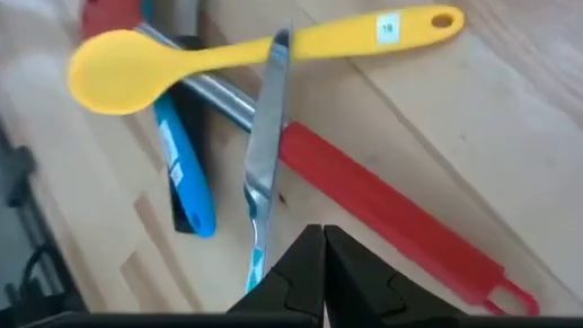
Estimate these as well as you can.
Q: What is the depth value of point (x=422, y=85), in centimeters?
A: 17
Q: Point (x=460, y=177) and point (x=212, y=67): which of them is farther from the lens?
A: point (x=212, y=67)
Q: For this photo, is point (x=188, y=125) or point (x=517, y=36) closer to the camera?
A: point (x=517, y=36)
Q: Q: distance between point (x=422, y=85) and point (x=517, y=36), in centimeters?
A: 4
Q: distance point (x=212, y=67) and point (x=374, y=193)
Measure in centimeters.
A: 10
